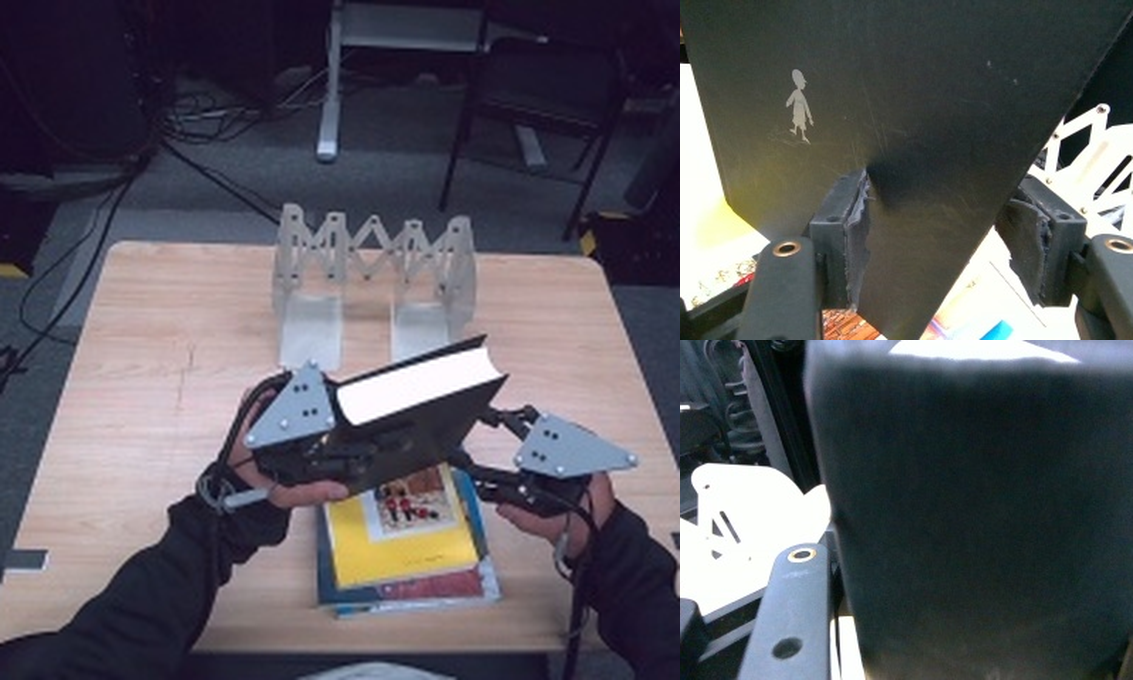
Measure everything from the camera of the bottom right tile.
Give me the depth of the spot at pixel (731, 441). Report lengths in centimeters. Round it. Looks like 172 centimeters.
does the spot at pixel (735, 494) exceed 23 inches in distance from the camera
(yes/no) No.
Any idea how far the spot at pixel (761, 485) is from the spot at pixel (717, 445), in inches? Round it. I'd say 49 inches.
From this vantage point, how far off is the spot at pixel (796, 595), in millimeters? The spot at pixel (796, 595) sits about 67 millimeters away.
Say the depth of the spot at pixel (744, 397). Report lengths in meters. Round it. The spot at pixel (744, 397) sits about 1.64 meters away.
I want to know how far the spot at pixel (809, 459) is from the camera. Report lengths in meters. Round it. Somewhere near 1.48 meters.
